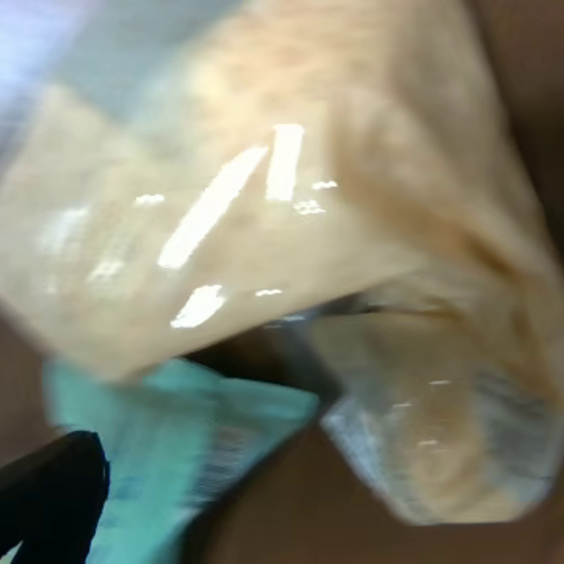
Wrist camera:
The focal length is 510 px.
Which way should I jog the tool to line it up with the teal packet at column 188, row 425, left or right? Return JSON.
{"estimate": "left"}

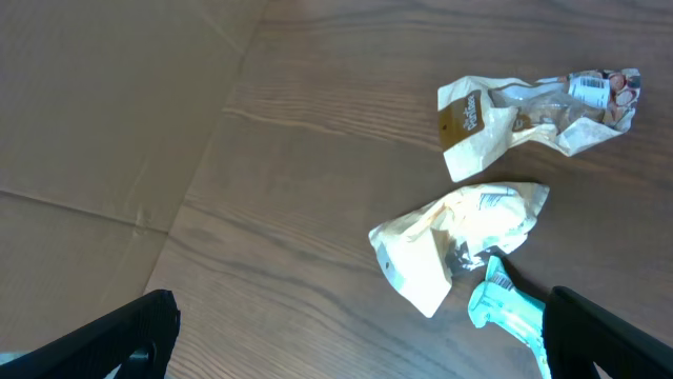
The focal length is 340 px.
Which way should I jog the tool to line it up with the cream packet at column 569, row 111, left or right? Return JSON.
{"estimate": "right"}

